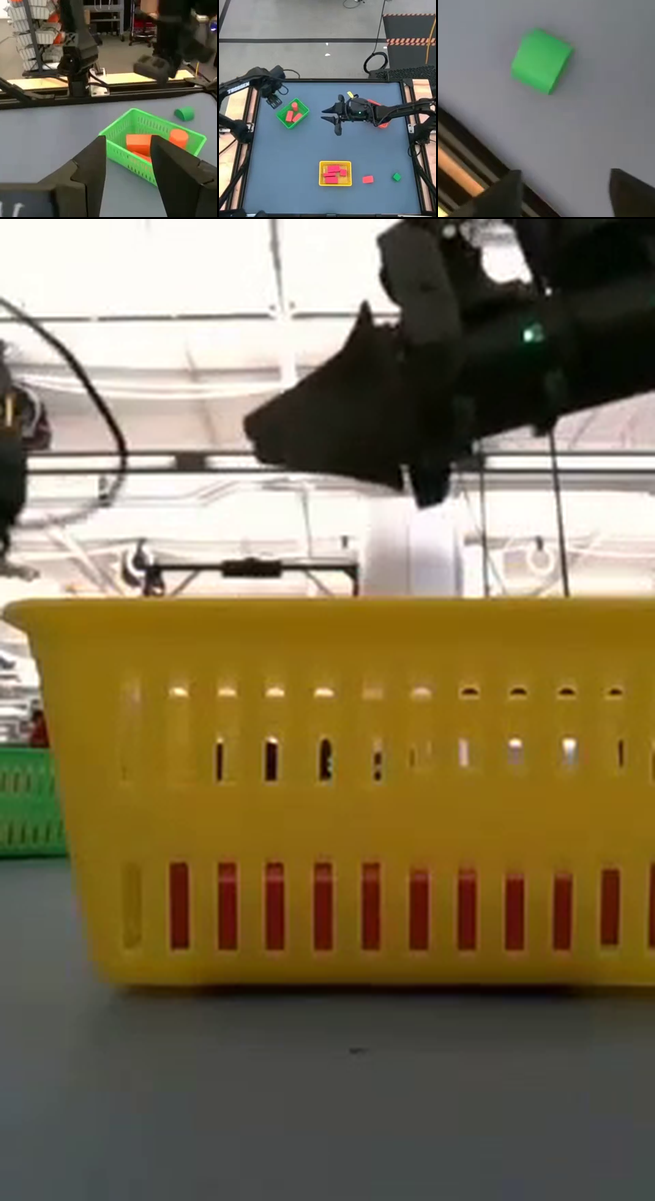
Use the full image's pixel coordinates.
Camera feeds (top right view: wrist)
- Test: the stubby green block @ (542, 60) width greater than 5 centimetres? (Y/N)
- N
